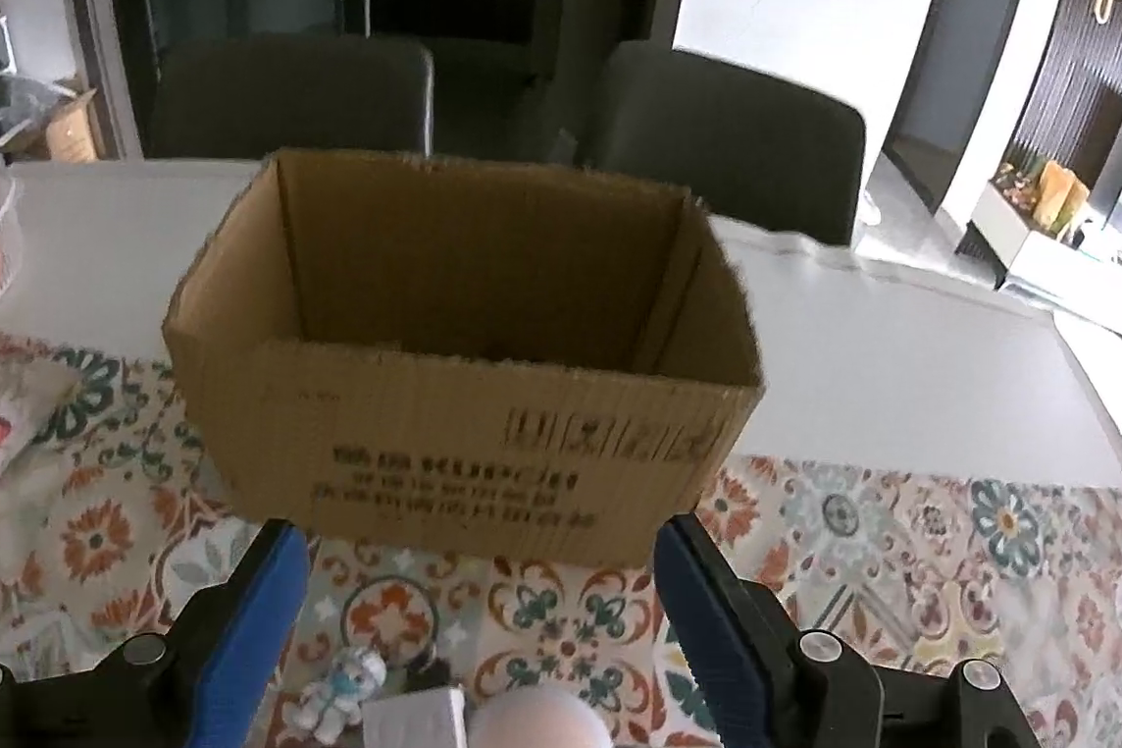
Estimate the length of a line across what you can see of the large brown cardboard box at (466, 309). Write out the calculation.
Actual span ≈ 20.1 cm
Edges: (448, 550), (478, 163)
Apparent span = √((478 - 448)² + (550 - 163)²) = 388 px
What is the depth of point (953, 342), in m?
0.474
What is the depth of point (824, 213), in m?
0.674
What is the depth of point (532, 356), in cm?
39.6
